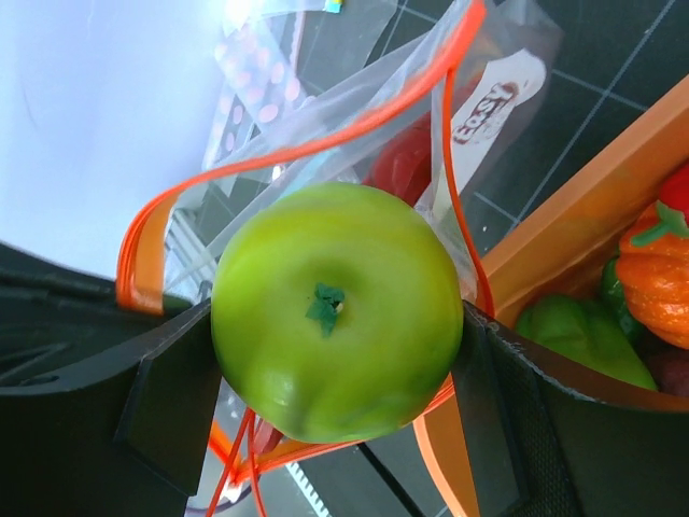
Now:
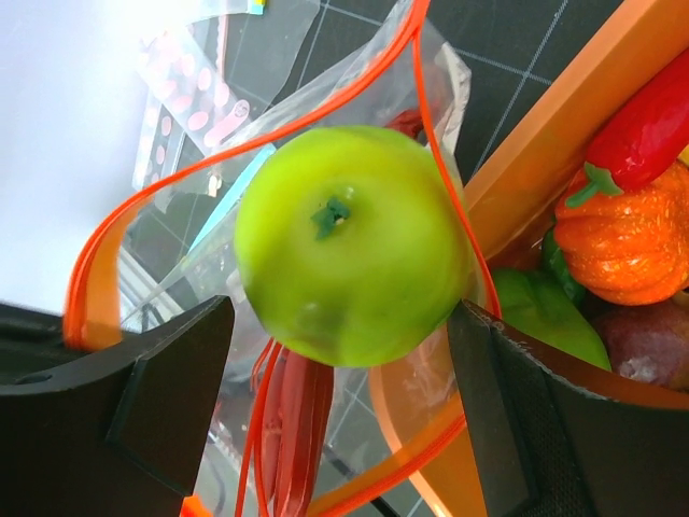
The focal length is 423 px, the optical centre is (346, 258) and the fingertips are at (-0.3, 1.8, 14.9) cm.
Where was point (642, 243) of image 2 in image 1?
out of view
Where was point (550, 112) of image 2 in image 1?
[624, 155]
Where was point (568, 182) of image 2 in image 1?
[638, 215]
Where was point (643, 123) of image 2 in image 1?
out of view
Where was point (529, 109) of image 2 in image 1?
[603, 145]
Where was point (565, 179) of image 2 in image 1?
[634, 212]
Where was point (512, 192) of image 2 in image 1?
[575, 225]
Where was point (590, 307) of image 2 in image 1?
[646, 346]
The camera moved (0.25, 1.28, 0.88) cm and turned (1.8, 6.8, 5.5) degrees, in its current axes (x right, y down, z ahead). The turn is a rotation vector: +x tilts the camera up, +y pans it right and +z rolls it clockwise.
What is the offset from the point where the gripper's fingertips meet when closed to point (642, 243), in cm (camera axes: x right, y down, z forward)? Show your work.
Match in image 1: out of view, so can't triangulate
Depth by eye ≈ 19.9 cm
Right of the camera ≈ 14.1 cm
Down from the camera ≈ -0.7 cm
Offset = (right, down, depth) - fingertips = (14.1, -0.7, 19.9) - (-0.3, 1.8, 14.9) = (14.4, -2.5, 5.0) cm
Between the fingers? no
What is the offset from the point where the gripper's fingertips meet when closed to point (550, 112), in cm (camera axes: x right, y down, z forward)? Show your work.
Match in image 1: (624, 155)
Lens distortion: small
Corrected for the turn = (624, 155) rotated by (-1.8, -6.8, -5.5) degrees = (546, 153)
Disparity in y = 153 - 112 = 41 px
Pixels from centre = 153 - 258 = -105 px
Depth = (focal length · move down - pixels from centre · move ahead) / disparity = (423 · 1.28 - (-105) · 0.88) / 41 = (541.44 - (-92.4)) / 41 = 633.84 / 41 = 15.5 cm
Right of the camera = (x - centre x) · depth / focal length = (550 - 346) · 15.5 / 423 = 7.5 cm
Down from the camera = (y - centre y) · depth / focal length = (112 - 258) · 15.5 / 423 = -5.3 cm
Offset = (right, down, depth) - fingertips = (7.5, -5.3, 15.5) - (-0.3, 1.8, 14.9) = (7.8, -7.1, 0.6) cm
Between the fingers? no
